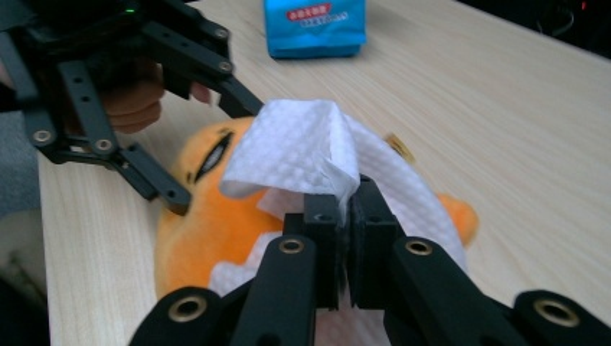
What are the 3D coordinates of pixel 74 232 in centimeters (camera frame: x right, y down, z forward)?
(-15.2, 3.9, 20.4)

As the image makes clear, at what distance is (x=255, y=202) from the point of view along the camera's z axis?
0.338 feet

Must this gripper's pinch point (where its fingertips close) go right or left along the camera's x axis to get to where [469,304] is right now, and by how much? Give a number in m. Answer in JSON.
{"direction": "right", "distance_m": 0.018}

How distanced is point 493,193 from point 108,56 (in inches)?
10.43

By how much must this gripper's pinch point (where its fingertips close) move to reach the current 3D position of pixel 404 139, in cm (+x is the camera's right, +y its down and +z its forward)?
(7.8, -3.6, 16.3)

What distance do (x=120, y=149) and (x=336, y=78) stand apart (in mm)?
253

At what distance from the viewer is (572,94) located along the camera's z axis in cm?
33.1

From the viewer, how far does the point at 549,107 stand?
314 mm

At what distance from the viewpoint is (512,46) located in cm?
40.3

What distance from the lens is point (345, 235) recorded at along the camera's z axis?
0.09 metres

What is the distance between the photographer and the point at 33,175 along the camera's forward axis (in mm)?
1091

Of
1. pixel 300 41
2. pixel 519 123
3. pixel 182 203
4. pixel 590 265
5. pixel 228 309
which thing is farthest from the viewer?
pixel 300 41

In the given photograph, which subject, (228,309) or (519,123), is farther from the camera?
(519,123)

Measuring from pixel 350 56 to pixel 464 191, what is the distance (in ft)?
0.71

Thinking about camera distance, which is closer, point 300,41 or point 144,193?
point 144,193

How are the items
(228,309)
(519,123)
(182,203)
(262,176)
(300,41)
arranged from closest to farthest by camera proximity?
(228,309), (262,176), (182,203), (519,123), (300,41)

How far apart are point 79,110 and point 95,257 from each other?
10.3cm

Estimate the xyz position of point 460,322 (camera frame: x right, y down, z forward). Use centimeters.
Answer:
(2.4, 2.3, 4.7)

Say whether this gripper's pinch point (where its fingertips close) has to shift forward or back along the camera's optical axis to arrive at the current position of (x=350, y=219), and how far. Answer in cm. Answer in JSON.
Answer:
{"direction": "back", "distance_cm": 2.7}

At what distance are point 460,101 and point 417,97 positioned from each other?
1.70 inches

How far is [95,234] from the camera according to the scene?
0.20 m

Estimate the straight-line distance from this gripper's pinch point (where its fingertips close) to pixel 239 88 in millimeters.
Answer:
86

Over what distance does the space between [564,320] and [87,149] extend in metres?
0.17

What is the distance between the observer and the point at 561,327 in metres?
0.05

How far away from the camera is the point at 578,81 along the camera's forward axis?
349 mm

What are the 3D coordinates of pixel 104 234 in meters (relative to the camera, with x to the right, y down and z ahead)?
(-0.132, 0.040, 0.204)

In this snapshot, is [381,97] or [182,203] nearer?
[182,203]
